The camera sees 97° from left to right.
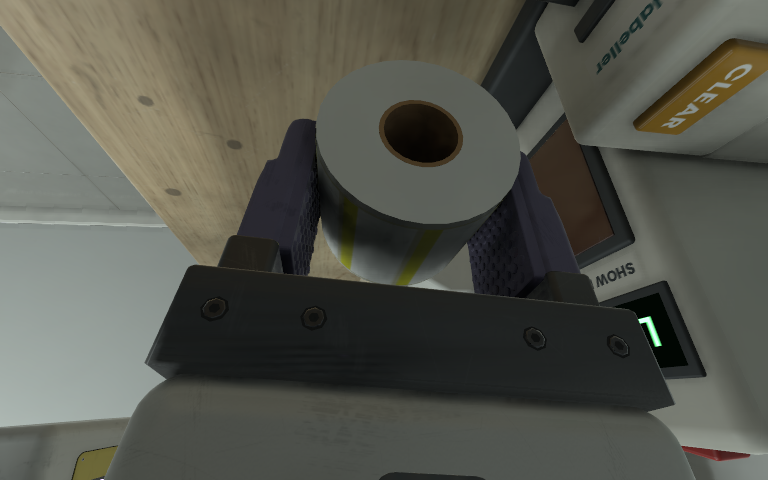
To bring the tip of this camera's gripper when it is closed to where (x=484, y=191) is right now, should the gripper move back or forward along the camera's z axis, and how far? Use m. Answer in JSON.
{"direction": "back", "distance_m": 0.037}

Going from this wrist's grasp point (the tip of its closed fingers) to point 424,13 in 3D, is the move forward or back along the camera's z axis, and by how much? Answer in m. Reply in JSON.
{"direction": "forward", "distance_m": 0.050}

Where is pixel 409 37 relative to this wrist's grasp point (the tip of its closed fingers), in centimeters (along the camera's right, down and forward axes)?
(0.7, -8.9, 6.1)

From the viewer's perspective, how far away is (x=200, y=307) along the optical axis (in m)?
0.06

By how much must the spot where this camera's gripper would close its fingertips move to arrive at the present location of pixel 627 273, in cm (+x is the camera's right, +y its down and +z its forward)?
(9.5, 3.9, 1.4)

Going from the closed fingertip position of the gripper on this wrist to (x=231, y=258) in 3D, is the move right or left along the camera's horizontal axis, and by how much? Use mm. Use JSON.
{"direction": "left", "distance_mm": 40}

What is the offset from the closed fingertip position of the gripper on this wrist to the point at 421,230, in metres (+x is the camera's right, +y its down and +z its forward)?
(0.003, 0.022, -0.041)

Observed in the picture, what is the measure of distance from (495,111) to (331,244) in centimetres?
7.3

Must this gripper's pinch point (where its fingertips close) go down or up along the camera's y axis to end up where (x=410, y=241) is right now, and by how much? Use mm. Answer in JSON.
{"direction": "down", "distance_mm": 25}

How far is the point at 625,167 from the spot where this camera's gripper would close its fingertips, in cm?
9.9

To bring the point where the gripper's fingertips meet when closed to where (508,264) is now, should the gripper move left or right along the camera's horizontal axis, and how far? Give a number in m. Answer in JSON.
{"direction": "right", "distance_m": 0.029}

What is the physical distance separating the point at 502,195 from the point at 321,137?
52mm

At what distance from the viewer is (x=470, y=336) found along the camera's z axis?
0.07m

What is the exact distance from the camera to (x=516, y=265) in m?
0.10

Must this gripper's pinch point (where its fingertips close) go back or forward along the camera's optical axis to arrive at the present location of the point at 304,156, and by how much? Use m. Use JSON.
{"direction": "back", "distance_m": 0.029}

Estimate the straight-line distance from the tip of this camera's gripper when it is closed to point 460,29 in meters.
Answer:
0.12

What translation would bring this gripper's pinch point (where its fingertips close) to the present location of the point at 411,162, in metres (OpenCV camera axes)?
(0.000, 0.003, -0.036)

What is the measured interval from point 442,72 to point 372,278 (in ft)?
0.25

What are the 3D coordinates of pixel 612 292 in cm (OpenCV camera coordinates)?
(10.1, 2.3, 15.0)

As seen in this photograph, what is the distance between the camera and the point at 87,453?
404 mm
